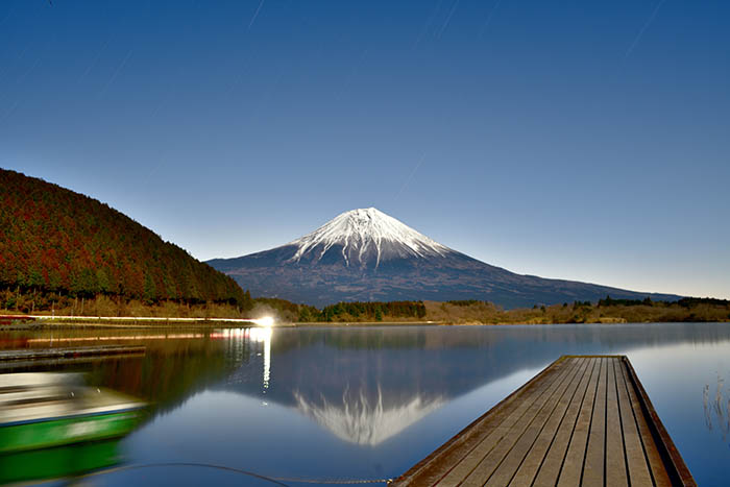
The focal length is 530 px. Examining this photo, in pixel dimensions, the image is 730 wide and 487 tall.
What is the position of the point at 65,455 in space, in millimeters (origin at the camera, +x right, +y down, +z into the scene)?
(-5892, 4160, 10406)

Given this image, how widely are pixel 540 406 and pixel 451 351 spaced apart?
2936 cm

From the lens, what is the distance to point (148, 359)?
29.5 metres

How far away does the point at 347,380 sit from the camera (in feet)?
77.7

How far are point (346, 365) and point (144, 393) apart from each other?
45.1ft

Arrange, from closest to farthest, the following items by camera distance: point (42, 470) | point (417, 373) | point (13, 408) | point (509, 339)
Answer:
point (42, 470) < point (13, 408) < point (417, 373) < point (509, 339)

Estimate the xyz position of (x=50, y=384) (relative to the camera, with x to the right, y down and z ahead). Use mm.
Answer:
(-7783, 3485, 13109)

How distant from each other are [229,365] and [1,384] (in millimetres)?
16541

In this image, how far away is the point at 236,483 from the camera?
8945 mm

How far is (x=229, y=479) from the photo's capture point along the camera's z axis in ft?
30.1

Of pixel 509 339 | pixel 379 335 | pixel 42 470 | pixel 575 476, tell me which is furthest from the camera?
pixel 379 335

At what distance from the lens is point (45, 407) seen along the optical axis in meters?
12.2

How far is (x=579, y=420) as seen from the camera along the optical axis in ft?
35.4

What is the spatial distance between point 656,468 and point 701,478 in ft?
10.5

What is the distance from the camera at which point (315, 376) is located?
24.8m

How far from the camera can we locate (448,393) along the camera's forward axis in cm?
1978

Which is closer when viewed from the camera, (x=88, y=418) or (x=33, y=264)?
(x=88, y=418)

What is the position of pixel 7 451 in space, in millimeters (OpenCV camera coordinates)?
(-7113, 4133, 10547)

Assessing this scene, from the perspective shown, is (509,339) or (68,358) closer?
(68,358)

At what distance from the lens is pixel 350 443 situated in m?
12.3

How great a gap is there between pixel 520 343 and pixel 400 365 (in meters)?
27.1

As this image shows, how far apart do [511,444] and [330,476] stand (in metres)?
3.32

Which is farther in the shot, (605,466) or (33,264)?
(33,264)
